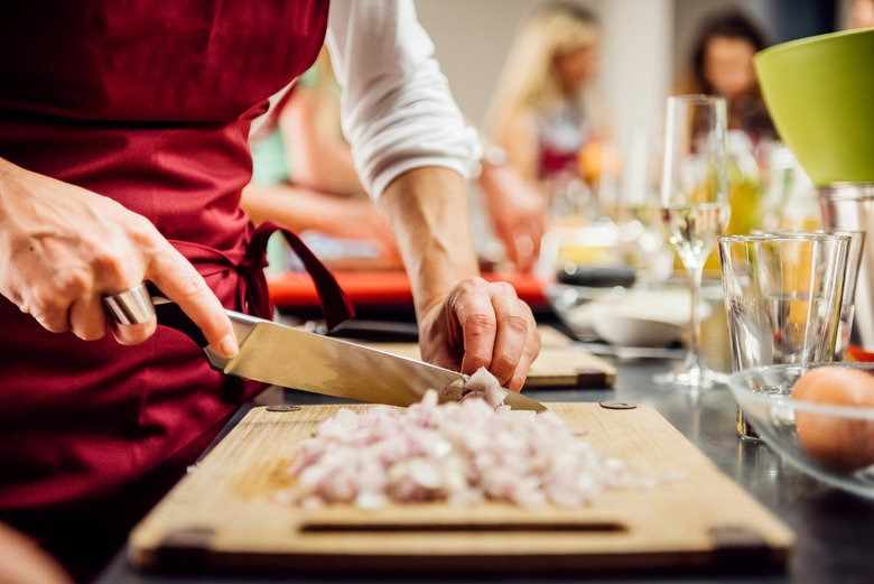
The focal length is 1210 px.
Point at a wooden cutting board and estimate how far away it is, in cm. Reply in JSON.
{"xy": [455, 534], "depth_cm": 56.5}
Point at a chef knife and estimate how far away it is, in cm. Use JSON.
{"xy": [324, 363], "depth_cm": 73.9}
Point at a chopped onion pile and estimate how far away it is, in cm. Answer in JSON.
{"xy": [448, 457], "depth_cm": 59.7}
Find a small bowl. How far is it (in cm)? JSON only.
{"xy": [634, 330], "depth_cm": 103.4}
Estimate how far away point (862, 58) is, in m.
0.777
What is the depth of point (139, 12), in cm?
75.9
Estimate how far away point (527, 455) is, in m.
0.604
